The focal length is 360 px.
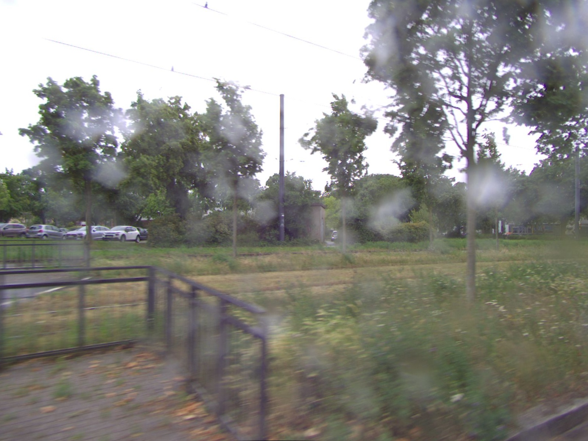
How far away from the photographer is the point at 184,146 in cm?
2280

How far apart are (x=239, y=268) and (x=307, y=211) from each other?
17940 mm

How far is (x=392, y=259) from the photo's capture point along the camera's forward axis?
52.8ft

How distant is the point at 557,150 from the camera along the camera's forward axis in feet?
31.6

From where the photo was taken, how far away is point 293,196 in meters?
28.1

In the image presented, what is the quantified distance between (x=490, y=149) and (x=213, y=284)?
21117mm

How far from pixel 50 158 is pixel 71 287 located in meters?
14.7

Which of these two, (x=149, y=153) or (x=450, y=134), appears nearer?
(x=450, y=134)

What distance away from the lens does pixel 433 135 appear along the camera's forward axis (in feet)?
18.5

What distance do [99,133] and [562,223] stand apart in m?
72.2

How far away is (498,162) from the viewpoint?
2258cm

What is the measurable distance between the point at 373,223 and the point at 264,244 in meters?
13.9

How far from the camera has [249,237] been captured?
86.4 ft

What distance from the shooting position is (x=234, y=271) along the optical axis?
11.8 meters

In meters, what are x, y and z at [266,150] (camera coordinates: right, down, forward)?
(-1.11, -2.71, 14.58)

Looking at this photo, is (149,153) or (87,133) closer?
(87,133)

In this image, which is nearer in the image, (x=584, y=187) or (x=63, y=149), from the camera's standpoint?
(x=63, y=149)

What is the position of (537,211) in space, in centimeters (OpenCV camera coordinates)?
(3527, -128, 5407)

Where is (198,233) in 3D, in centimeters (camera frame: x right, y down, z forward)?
(-655, 88, 2450)

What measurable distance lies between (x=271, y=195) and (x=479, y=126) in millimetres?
23754

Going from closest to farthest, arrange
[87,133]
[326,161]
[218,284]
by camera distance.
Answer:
[218,284] → [326,161] → [87,133]

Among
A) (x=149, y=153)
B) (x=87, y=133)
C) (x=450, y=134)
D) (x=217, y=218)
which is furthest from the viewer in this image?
(x=217, y=218)

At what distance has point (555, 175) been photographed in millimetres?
52029
